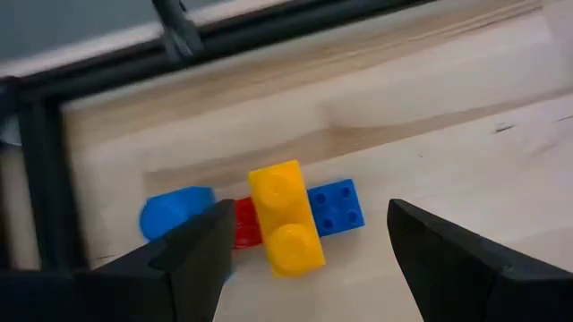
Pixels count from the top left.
Operator: How far does the black frame rail at (54, 152) lie from the point of view of this shot?
Robot: 20.6 centimetres
Operator: Which sits in front relative to the camera, the surface at (295, 34) or the surface at (251, 219)?
Robot: The surface at (251, 219)
Operator: Say the depth of the surface at (235, 92).
Robot: 21.4 centimetres
Operator: How far does the surface at (126, 100) lie from the point of view of this shot?
Robot: 21.7 centimetres
